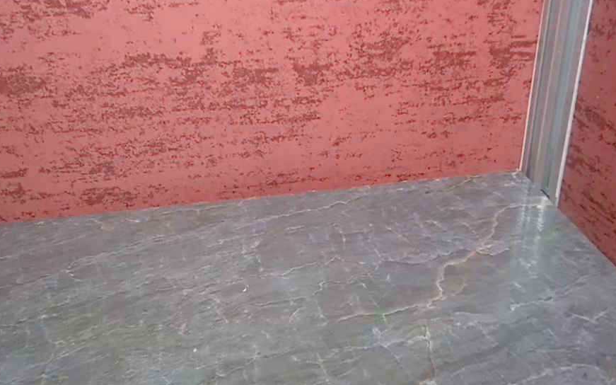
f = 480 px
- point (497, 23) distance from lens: 46.0 centimeters
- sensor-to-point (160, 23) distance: 43.6 centimeters
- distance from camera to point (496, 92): 48.8 centimeters
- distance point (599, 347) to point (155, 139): 40.9 centimeters
